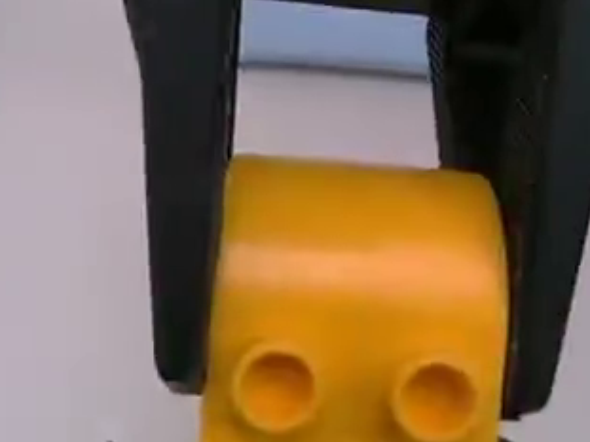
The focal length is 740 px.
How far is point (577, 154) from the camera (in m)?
0.08
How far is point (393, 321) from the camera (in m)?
0.08
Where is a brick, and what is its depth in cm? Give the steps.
Pixel: (350, 405)
Edge pixels: (202, 404), (497, 427)
Size in the image = √((497 - 202)² + (427 - 404)²) = 296 px
Actual size ≈ 3.1 cm
Depth = focal length · actual size / size in the image = 740 · 3.1 / 296 = 7.8 cm
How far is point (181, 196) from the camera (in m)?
0.07
